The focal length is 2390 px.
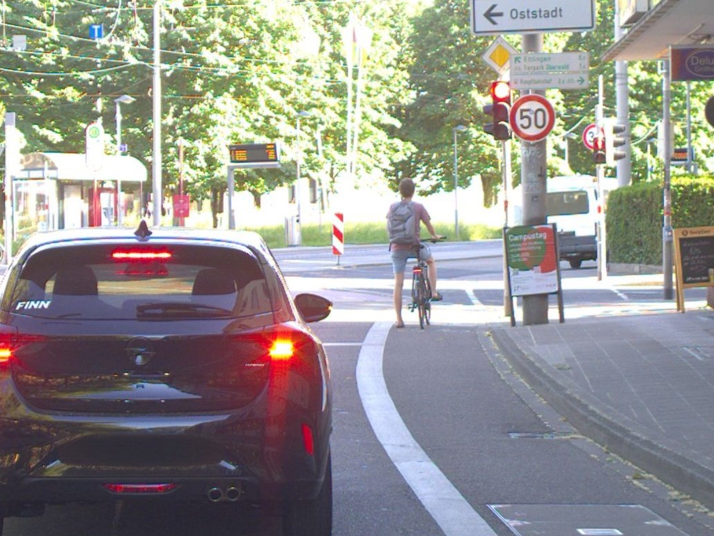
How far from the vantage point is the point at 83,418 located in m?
9.85

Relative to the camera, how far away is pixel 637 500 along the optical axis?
1317cm

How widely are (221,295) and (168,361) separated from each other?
1.30ft

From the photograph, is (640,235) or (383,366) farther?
(640,235)

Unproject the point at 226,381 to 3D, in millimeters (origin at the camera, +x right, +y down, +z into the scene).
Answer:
(-548, 473, 9963)

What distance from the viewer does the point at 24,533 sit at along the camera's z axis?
10.4 m

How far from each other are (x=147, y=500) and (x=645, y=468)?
5.66 meters

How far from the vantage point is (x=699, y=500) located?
1324 centimetres

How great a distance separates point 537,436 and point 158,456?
24.8 feet

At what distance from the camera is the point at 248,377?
9880 millimetres

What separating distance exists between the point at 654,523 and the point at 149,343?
345cm

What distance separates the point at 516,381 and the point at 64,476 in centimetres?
1212

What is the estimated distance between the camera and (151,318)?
9.97 meters

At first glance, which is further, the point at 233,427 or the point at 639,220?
the point at 639,220

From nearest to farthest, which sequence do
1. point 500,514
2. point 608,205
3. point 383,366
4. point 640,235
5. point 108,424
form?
point 108,424 → point 500,514 → point 383,366 → point 640,235 → point 608,205

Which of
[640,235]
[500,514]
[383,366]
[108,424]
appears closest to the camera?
[108,424]

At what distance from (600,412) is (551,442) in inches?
32.2

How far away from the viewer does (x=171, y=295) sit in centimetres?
1015

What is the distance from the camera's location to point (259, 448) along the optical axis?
9876mm

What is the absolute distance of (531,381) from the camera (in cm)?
2168

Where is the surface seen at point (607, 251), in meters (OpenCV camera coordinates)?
(5.96, -0.39, 57.17)

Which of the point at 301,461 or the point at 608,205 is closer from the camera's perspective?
the point at 301,461

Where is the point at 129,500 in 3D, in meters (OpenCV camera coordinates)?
(-0.94, 0.95, 9.82)
